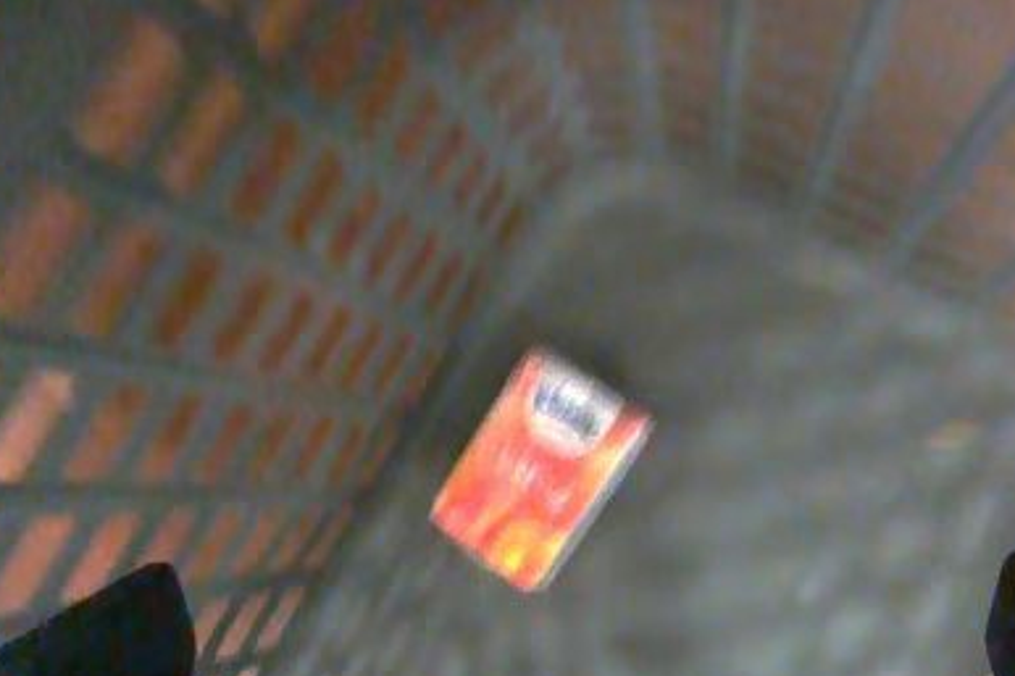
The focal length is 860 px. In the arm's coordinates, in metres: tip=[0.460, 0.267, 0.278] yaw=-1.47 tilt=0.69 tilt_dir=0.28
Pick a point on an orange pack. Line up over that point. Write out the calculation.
Orange pack: pixel (561, 435)
Where the gripper would land: (685, 528)
Offset right in the picture ~ -0.045 m
Offset up in the picture ~ 0.034 m
Picture right, in the arm's axes = (cos(yaw), sin(yaw)) = (cos(-1.47), sin(-1.47)) = (0.101, -0.995)
Picture up, in the arm's axes = (-sin(yaw), cos(yaw)) = (0.995, 0.101)
Move = offset right * picture right + offset up * picture up = -0.045 * (0.101, -0.995) + 0.034 * (0.995, 0.101) = (0.029, 0.048) m
Target = tip + move = (0.460, 0.267) + (0.029, 0.048) = (0.489, 0.315) m
Distance to move = sqrt(0.029**2 + 0.048**2) = 0.056 m
Lined up before moving (within 0.02 m)? 0.056 >= 0.02, so no
